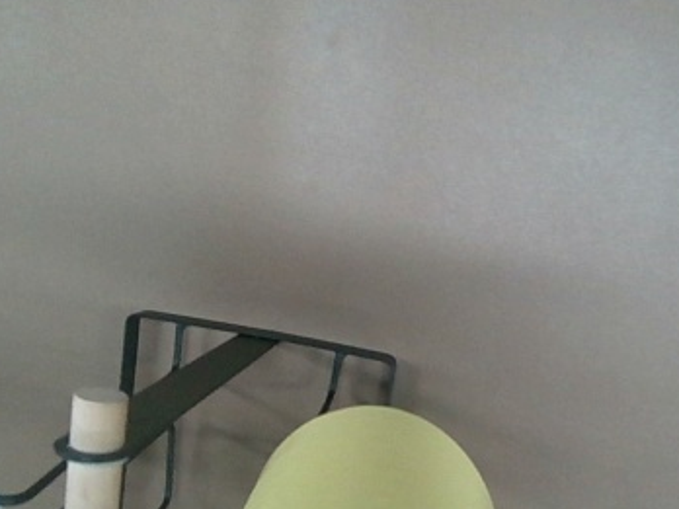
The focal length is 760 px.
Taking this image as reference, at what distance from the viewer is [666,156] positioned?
0.33m

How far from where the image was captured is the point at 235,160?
366 mm

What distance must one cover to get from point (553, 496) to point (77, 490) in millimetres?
227

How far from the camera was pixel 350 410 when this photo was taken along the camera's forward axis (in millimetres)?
192

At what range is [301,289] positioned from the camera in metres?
0.36

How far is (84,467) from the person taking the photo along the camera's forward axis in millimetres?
221

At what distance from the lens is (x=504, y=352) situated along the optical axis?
0.35 meters

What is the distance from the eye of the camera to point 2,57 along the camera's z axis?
383mm

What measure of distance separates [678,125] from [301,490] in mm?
260

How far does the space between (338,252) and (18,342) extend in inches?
6.74

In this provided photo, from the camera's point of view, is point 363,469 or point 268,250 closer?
point 363,469

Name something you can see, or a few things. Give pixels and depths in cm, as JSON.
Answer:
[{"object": "rod", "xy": [86, 506], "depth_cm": 21.8}]

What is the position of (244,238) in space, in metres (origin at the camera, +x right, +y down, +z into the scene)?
(-0.044, -0.007, 0.368)

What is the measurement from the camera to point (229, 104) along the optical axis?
0.36 m

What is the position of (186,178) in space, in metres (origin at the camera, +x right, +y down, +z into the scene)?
(-0.072, -0.035, 0.371)

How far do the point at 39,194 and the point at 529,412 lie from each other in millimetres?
260

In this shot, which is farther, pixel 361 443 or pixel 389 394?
pixel 389 394

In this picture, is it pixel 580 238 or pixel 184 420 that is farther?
pixel 184 420
